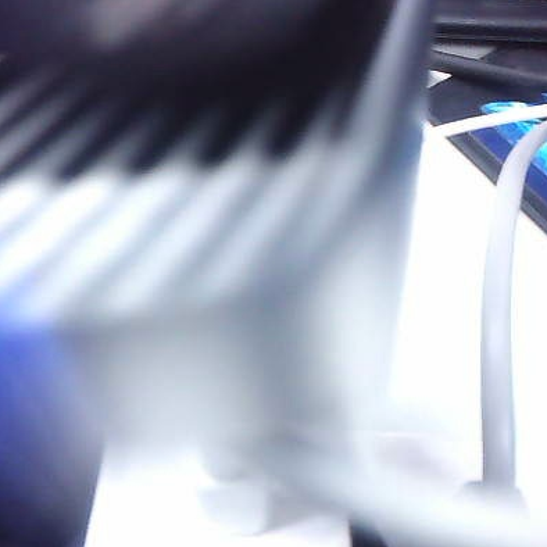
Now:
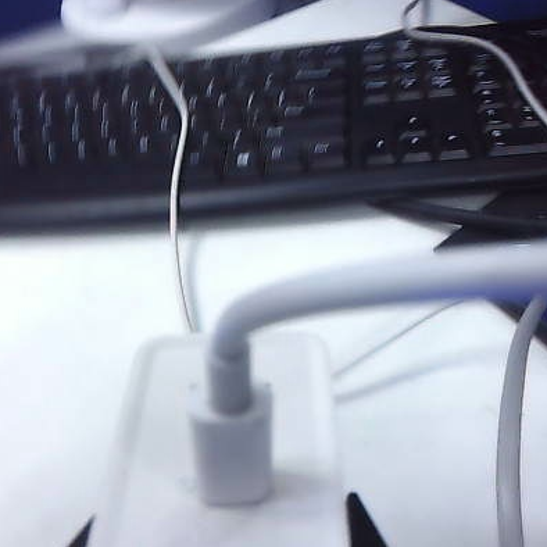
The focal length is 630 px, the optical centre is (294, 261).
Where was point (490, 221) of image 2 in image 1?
[485, 70]
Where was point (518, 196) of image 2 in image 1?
[518, 51]
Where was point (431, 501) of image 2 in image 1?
[376, 374]
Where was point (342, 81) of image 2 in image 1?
out of view
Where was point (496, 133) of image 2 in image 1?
out of view
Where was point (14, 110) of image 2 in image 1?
out of view
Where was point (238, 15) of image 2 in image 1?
out of view
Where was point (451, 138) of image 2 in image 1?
out of view
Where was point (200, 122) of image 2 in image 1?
out of view
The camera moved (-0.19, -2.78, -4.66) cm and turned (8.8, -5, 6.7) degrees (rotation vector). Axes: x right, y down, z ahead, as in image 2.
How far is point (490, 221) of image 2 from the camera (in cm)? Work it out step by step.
Same point in image 1: (485, 70)
Lens distortion: small
Corrected for the turn = (485, 70) rotated by (-8.8, 5, -6.7) degrees = (520, 144)
Disparity in y = 144 − 221 = -77 px
Pixels from centre = 144 − 261 = -117 px
Depth = (focal length × move down − pixels from centre × move ahead) ÷ disparity = (630 × (-2.78) − (-117) × (-4.66)) ÷ (-77) = (-1751.4 − 545.22) ÷ (-77) = -2296.62 ÷ (-77) = 29.8 cm
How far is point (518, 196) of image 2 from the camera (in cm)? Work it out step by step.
Same point in image 1: (518, 51)
Lens distortion: small
Corrected for the turn = (518, 51) rotated by (-8.8, 5, -6.7) degrees = (550, 122)
Disparity in y = 122 − 196 = -74 px
Pixels from centre = 122 − 261 = -139 px
Depth = (focal length × move down − pixels from centre × move ahead) ÷ disparity = (630 × (-2.78) − (-139) × (-4.66)) ÷ (-74) = (-1751.4 − 647.74) ÷ (-74) = -2399.14 ÷ (-74) = 32.4 cm
